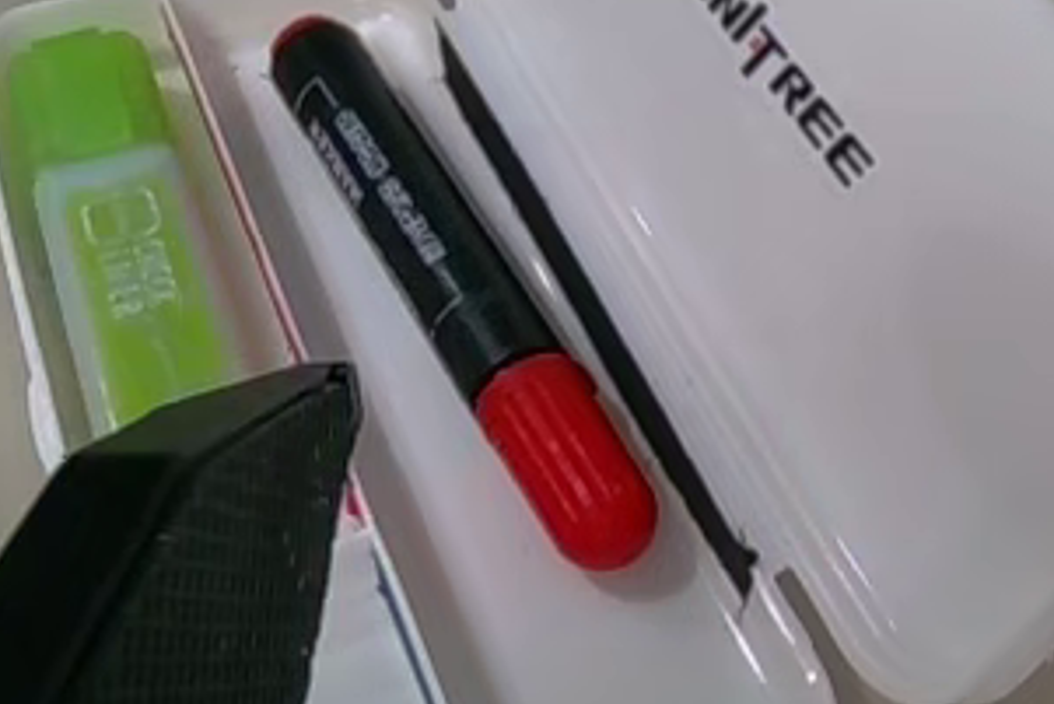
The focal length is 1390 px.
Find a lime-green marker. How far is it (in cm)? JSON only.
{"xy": [145, 309], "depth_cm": 21.7}
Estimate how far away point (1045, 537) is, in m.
0.164
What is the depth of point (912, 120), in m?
0.185
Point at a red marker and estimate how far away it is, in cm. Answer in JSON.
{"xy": [523, 387], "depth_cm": 21.0}
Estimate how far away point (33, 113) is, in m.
0.244
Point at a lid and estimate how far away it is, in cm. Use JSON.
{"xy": [961, 271], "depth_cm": 17.7}
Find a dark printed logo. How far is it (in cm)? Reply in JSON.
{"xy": [765, 61], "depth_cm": 20.8}
